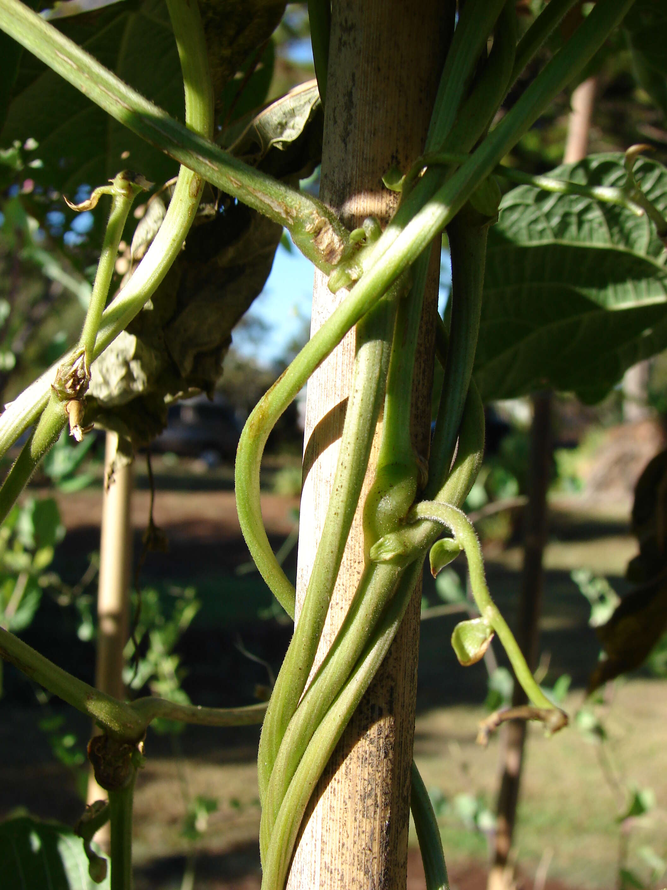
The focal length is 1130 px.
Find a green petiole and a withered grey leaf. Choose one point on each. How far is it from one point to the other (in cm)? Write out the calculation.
Green petiole: pixel (477, 587), depth ~ 20.3 cm
Withered grey leaf: pixel (203, 284), depth ~ 28.2 cm
Offset across the image ~ 8.8 cm
Depth offset = 28.2 - 20.3 = 7.9 cm
Distance = sqrt(offset across the image**2 + depth offset**2) = sqrt(8.8**2 + 7.9**2) = 11.8 cm
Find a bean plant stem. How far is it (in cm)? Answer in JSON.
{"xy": [333, 524], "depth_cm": 21.6}
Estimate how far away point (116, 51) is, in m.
0.34
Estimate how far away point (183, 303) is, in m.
0.28
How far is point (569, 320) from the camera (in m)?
0.38
